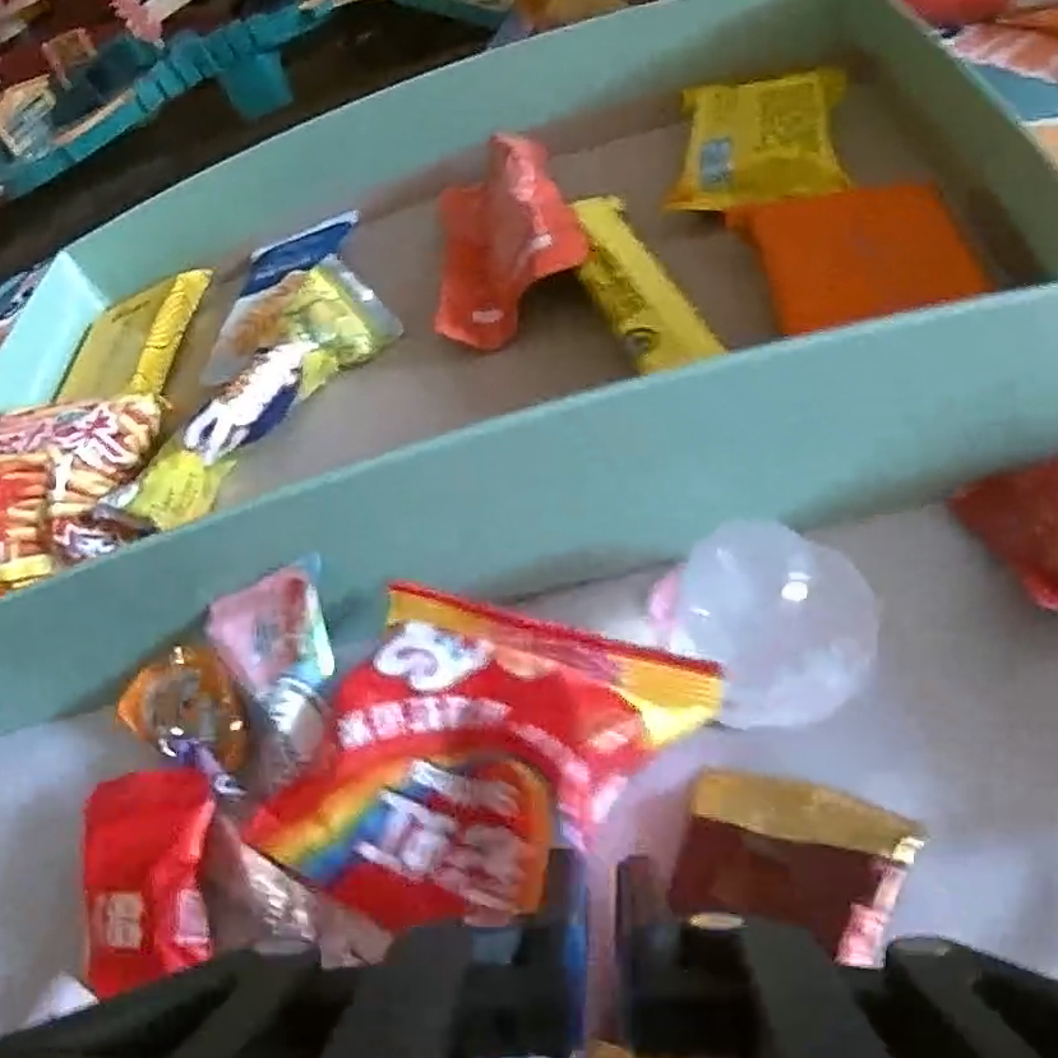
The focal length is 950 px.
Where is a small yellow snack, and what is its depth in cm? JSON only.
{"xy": [754, 139], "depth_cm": 28.7}
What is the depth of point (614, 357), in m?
0.274
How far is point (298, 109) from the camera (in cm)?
49.2
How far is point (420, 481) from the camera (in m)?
0.201
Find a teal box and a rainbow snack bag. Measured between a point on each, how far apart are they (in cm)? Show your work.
Teal box: at (549, 472), depth ≈ 20.2 cm
Rainbow snack bag: at (491, 738), depth ≈ 19.4 cm
Offset in the image plane ≈ 5.7 cm
Depth offset = 20.2 - 19.4 = 0.8 cm
Total distance = √(offset in the image plane² + depth offset²) = √(5.7² + 0.8²) = 5.8 cm
